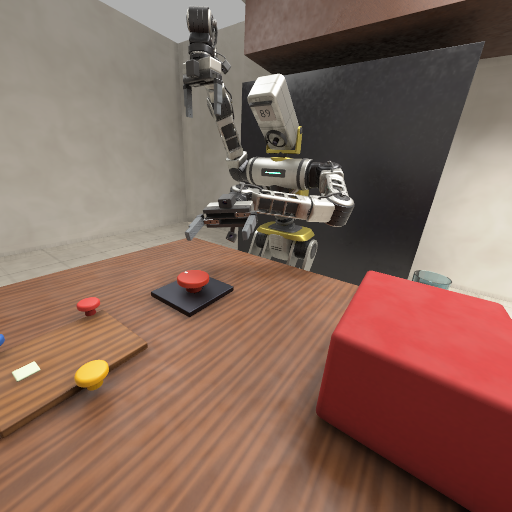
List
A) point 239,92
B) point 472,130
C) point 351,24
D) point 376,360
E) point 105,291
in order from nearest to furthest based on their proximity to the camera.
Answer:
point 376,360
point 105,291
point 351,24
point 472,130
point 239,92

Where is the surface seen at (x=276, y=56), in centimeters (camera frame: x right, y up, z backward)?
(19.5, 189.5, -218.9)

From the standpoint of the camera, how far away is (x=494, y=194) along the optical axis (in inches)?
88.45

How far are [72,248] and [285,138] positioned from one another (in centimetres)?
342.1

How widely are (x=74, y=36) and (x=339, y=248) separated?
4.00 meters

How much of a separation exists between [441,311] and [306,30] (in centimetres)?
245.6

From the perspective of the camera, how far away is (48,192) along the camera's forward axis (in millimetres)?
2942

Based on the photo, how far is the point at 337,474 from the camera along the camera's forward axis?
23.7cm

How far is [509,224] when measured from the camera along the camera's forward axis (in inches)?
88.37

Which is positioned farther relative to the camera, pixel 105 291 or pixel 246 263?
pixel 246 263

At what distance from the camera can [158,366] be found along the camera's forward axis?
1.145 feet

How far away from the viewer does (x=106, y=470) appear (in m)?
0.23

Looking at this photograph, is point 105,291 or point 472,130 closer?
point 105,291

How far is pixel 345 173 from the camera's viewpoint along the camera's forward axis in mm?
2026

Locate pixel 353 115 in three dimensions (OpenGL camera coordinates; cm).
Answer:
(79.4, 114.4, -187.7)

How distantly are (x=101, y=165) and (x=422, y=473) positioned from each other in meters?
4.23

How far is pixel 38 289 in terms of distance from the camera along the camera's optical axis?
529 mm

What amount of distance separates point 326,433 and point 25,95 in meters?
4.05

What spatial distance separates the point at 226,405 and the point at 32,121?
3.90 m

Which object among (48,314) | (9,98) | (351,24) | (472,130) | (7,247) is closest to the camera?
(48,314)

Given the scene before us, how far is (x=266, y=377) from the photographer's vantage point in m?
0.34

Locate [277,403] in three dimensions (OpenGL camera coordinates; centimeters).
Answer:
(2.8, -19.5, -30.4)

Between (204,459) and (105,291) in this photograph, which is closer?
(204,459)
